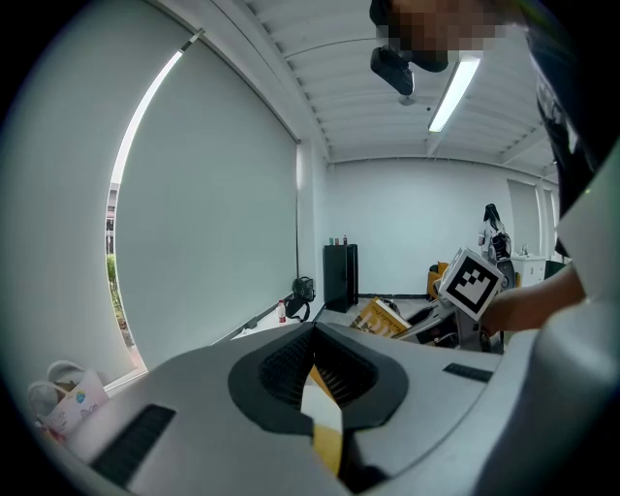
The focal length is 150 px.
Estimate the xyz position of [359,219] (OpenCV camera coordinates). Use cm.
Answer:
(84.9, -55.7, 251.9)

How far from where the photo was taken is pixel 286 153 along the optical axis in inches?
61.06

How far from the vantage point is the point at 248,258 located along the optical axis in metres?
1.038

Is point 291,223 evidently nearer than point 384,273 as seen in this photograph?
Yes

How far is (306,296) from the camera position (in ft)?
5.350

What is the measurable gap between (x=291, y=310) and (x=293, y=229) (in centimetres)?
94.3

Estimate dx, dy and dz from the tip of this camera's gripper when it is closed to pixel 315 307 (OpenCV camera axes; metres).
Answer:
(0.028, 0.694, 1.715)

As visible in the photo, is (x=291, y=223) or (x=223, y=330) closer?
(x=223, y=330)

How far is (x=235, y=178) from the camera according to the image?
0.886 meters

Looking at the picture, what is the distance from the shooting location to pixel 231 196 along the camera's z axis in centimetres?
86.1

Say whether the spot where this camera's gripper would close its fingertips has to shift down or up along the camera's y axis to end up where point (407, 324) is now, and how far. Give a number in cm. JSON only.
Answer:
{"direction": "down", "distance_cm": 7.2}

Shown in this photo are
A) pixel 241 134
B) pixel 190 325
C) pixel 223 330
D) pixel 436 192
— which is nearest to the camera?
pixel 190 325

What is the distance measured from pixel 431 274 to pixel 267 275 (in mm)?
2575

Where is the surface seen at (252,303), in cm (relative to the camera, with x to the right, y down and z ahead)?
(-47.2, 41.9, 105.9)

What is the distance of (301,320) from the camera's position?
1.333 m

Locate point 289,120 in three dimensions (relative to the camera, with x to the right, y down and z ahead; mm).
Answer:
(-288, -1599, 1432)

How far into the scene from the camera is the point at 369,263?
2513 millimetres

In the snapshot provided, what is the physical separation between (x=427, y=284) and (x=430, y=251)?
59.8 centimetres

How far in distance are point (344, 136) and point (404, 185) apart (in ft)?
4.481

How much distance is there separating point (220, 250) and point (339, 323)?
1.662m

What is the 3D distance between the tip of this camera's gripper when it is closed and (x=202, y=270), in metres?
0.837

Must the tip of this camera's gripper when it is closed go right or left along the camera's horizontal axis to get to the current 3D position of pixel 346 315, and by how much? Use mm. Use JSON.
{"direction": "right", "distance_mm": 487}

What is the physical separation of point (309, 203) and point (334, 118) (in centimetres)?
137.5

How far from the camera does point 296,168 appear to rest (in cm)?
183.6

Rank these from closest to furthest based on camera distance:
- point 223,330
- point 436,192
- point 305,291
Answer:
1. point 223,330
2. point 305,291
3. point 436,192

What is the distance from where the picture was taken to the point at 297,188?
184.7 centimetres

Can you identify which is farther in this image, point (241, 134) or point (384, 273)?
point (384, 273)
